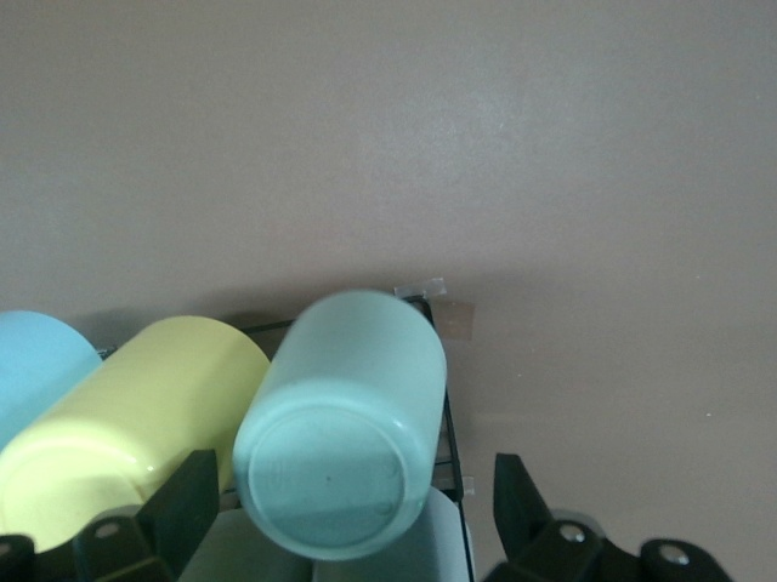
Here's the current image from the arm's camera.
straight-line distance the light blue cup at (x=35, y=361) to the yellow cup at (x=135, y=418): 7.4 cm
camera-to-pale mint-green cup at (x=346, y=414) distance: 14.0 cm
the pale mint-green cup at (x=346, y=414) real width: 6.1 cm
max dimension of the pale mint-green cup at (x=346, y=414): 10.3 cm
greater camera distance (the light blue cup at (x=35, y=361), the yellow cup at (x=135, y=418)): the light blue cup
